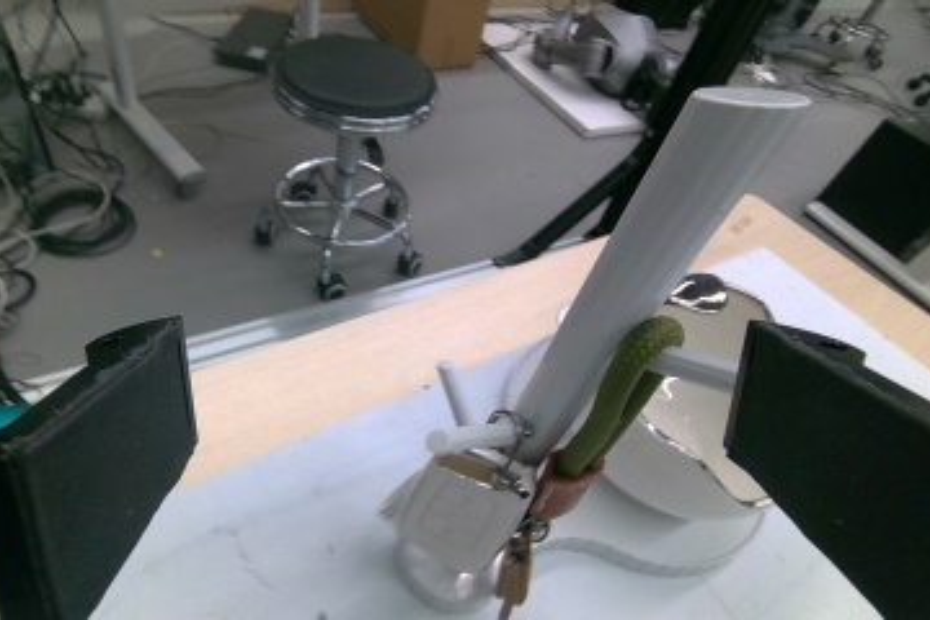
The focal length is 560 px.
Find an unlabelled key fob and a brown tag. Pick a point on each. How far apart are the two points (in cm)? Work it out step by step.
Unlabelled key fob: pixel (461, 515), depth ≈ 20.7 cm
Brown tag: pixel (561, 492), depth ≈ 18.5 cm
Difference in the image plane ≈ 3.5 cm
Depth difference = 20.7 - 18.5 = 2.2 cm
Straight-line distance = √(difference in the image plane² + depth difference²) = √(3.5² + 2.2²) = 4.1 cm
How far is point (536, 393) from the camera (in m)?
0.181
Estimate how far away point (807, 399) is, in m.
0.079
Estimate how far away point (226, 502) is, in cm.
29.6
